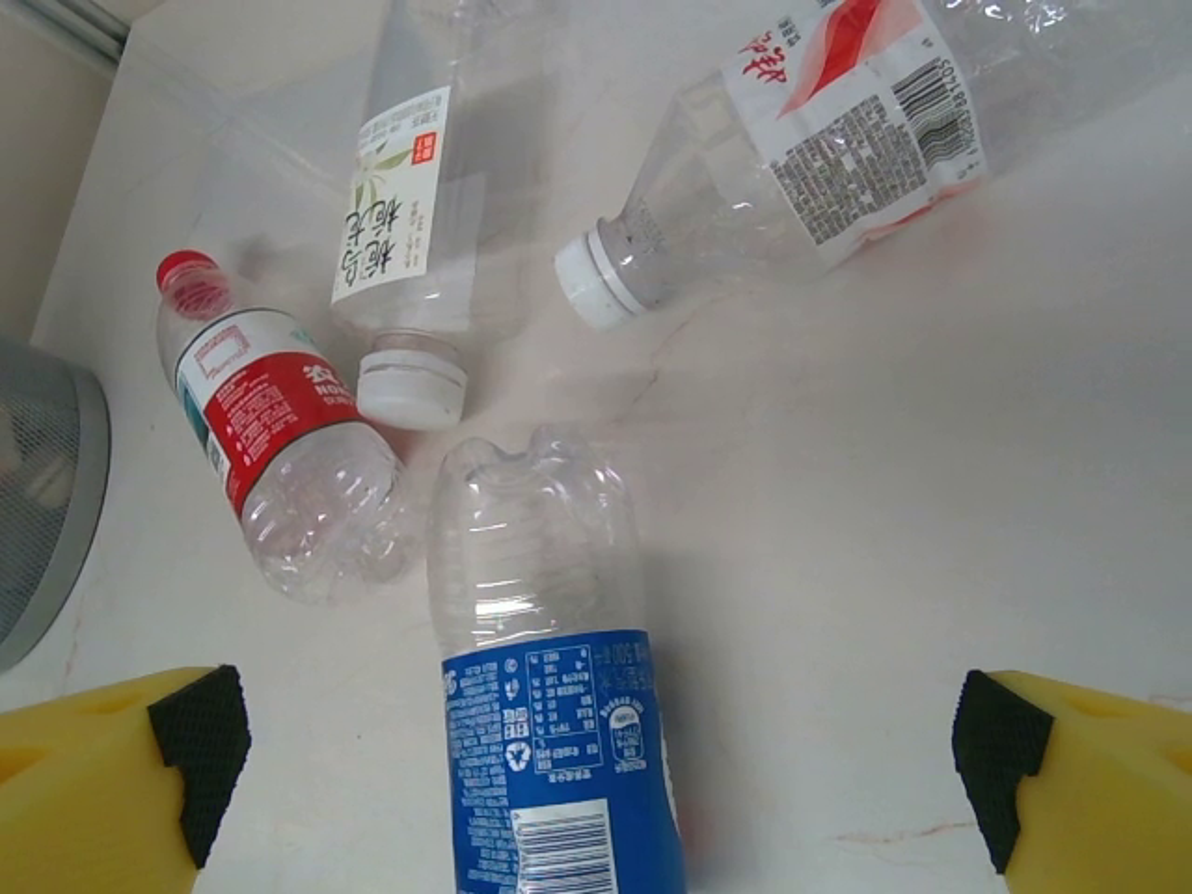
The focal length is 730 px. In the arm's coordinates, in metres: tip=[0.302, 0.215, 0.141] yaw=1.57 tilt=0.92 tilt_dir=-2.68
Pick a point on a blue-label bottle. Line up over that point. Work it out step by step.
Blue-label bottle: pixel (550, 729)
Spot straight below the gripper: (838, 700)
Error right in the image ≈ -0.060 m
Error up in the image ≈ -0.007 m
Image right, in the arm's axes = (cos(yaw), sin(yaw)) = (cos(1.57), sin(1.57)) = (0.001, 1.000)
Image up, in the arm's axes = (-sin(yaw), cos(yaw)) = (-1.000, 0.001)
Move = error right · image right + error up · image up = -0.060 · (0.001, 1.000) + (-0.007) · (-1.000, 0.001) = (0.007, -0.060) m
New position = tip + move = (0.302, 0.215) + (0.007, -0.060) = (0.309, 0.155) m
Distance to move = √(0.007² + (-0.060)²) = 0.060 m
Lined up before the move (within 0.02 m)? 0.060 ≥ 0.02, so no
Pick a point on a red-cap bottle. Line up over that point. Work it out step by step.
Red-cap bottle: pixel (269, 419)
Spot straight below the gripper: (838, 700)
Error right in the image ≈ -0.187 m
Error up in the image ≈ 0.098 m
Image right, in the arm's axes = (cos(yaw), sin(yaw)) = (cos(1.57), sin(1.57)) = (0.001, 1.000)
Image up, in the arm's axes = (-sin(yaw), cos(yaw)) = (-1.000, 0.001)
Move = error right · image right + error up · image up = -0.187 · (0.001, 1.000) + 0.098 · (-1.000, 0.001) = (-0.098, -0.187) m
New position = tip + move = (0.302, 0.215) + (-0.098, -0.187) = (0.204, 0.028) m
Distance to move = √((-0.098)² + (-0.187)²) = 0.211 m
Lined up before the move (within 0.02 m)? 0.211 ≥ 0.02, so no
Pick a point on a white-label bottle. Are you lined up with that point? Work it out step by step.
White-label bottle: pixel (419, 185)
Spot straight below the gripper: (838, 700)
Error right in the image ≈ -0.123 m
Error up in the image ≈ 0.181 m
Image right, in the arm's axes = (cos(yaw), sin(yaw)) = (cos(1.57), sin(1.57)) = (0.001, 1.000)
Image up, in the arm's axes = (-sin(yaw), cos(yaw)) = (-1.000, 0.001)
Move = error right · image right + error up · image up = -0.123 · (0.001, 1.000) + 0.181 · (-1.000, 0.001) = (-0.181, -0.123) m
New position = tip + move = (0.302, 0.215) + (-0.181, -0.123) = (0.121, 0.092) m
Distance to move = √((-0.181)² + (-0.123)²) = 0.219 m
Lined up (within 0.02 m)? 0.219 ≥ 0.02, so no
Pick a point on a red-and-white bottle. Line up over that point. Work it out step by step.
Red-and-white bottle: pixel (839, 112)
Spot straight below the gripper: (838, 700)
Error right in the image ≈ 0.028 m
Error up in the image ≈ 0.137 m
Image right, in the arm's axes = (cos(yaw), sin(yaw)) = (cos(1.57), sin(1.57)) = (0.001, 1.000)
Image up, in the arm's axes = (-sin(yaw), cos(yaw)) = (-1.000, 0.001)
Move = error right · image right + error up · image up = 0.028 · (0.001, 1.000) + 0.137 · (-1.000, 0.001) = (-0.137, 0.028) m
New position = tip + move = (0.302, 0.215) + (-0.137, 0.028) = (0.165, 0.243) m
Distance to move = √((-0.137)² + 0.028²) = 0.140 m
Lined up before the move (within 0.02 m)? 0.140 ≥ 0.02, so no
